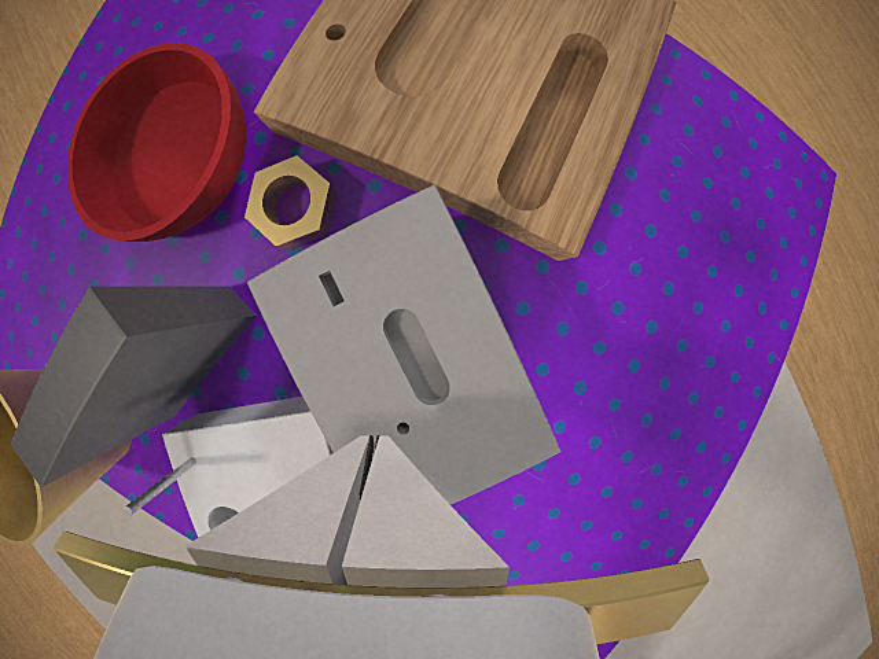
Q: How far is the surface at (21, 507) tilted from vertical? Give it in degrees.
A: 8°
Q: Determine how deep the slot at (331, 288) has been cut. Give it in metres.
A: 0.007 m
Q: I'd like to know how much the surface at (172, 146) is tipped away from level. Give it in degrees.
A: 0°
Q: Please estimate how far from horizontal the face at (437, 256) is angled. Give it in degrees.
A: 0°
